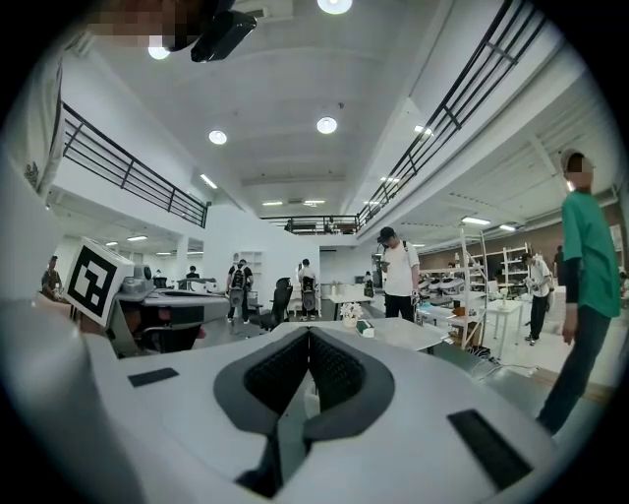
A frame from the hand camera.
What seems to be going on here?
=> People standing around a workshop-like room
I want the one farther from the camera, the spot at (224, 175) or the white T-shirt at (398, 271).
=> the spot at (224, 175)
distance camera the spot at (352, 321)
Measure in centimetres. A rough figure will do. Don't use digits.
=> one hundred eleven centimetres
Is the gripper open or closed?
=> The gripper's jaw tips look closed together.
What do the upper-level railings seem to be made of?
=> Dark metal
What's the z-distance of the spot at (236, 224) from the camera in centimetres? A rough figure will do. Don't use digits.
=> four hundred thirty-five centimetres
